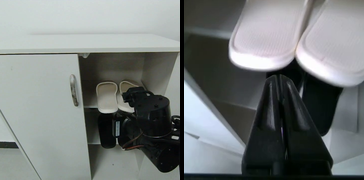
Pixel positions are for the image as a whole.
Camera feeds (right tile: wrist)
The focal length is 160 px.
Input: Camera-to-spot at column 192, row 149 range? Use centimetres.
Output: Around 70.8 centimetres.
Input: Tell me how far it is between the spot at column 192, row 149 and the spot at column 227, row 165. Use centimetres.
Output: Roughly 18.5 centimetres.
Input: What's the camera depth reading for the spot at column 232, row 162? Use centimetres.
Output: I'd estimate 67.2 centimetres.
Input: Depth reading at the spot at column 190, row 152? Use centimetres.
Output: Looks like 70.3 centimetres.
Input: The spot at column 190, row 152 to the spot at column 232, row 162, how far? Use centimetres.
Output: Somewhere around 20.0 centimetres.
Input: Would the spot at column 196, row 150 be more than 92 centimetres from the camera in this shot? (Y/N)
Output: N
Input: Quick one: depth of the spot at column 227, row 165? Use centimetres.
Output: About 65.9 centimetres.
